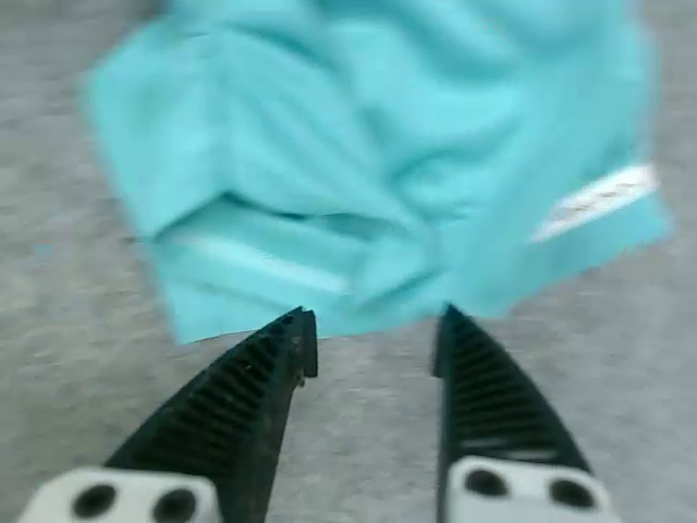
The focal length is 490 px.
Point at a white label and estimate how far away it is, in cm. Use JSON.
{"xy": [598, 196], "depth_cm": 21.2}
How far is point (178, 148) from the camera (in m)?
0.174
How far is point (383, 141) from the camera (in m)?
0.185
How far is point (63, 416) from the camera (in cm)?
21.3
